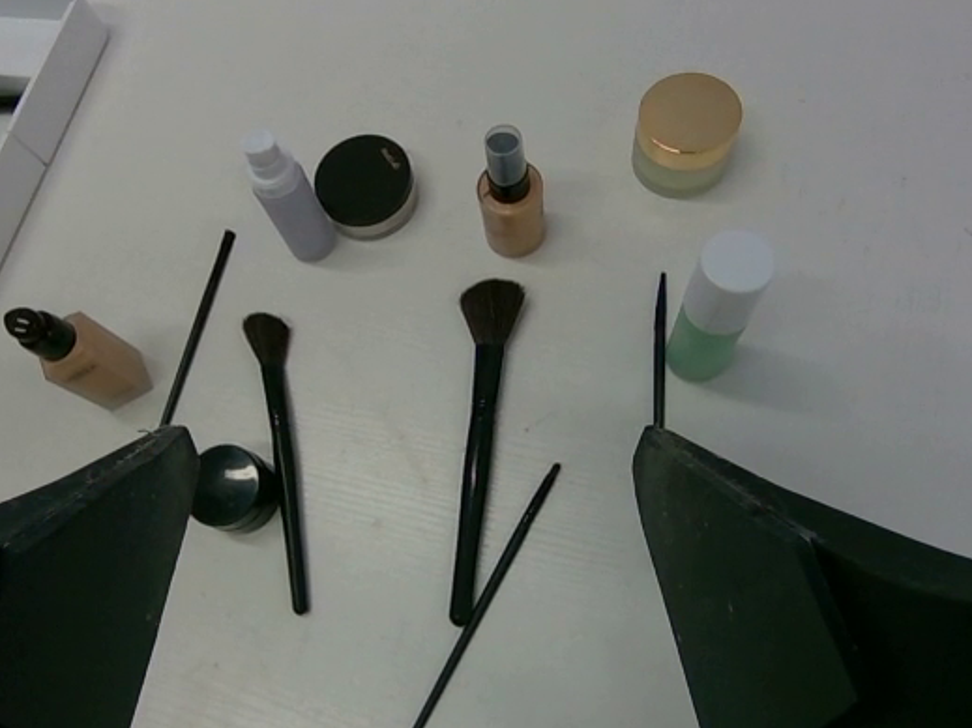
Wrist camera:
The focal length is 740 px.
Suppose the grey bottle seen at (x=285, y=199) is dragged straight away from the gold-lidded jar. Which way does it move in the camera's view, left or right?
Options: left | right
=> left
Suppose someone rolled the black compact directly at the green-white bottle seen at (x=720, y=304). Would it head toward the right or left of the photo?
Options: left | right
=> right
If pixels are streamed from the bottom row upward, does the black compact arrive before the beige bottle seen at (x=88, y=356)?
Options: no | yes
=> no
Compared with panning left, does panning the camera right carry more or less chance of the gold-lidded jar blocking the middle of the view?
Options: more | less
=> more
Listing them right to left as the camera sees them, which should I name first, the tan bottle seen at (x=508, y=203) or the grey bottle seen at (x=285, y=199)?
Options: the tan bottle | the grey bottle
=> the tan bottle
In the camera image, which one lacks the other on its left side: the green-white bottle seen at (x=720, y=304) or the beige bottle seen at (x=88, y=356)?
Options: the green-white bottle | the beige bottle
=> the beige bottle
